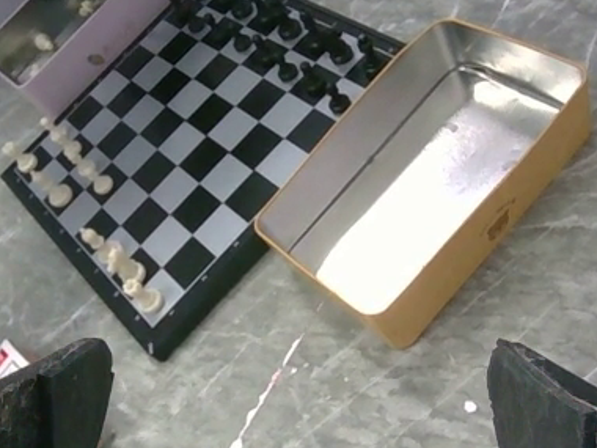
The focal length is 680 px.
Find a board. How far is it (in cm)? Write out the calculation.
Position in the image: (187, 123)
Edges: (80, 270), (324, 8)
Span in the image = sqrt((324 - 80)**2 + (270 - 8)**2) = 358 px
Real span ~ 27.9 cm
Depth = focal length * real span / span in the image = 680 * 27.9 / 358 = 53.0 cm
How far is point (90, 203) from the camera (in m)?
0.544
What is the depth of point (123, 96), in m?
0.593
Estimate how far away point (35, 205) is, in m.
0.574
